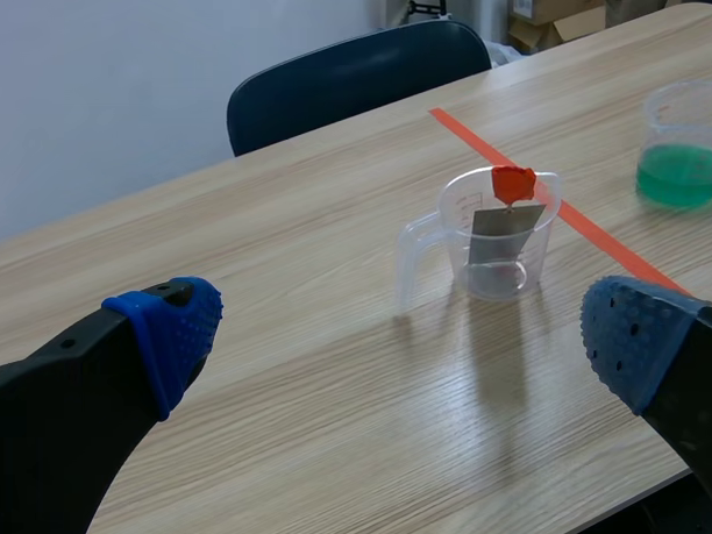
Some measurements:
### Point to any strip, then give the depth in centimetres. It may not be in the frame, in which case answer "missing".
(506, 219), 31.0 cm

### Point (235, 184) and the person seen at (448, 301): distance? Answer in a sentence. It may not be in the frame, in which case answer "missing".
missing

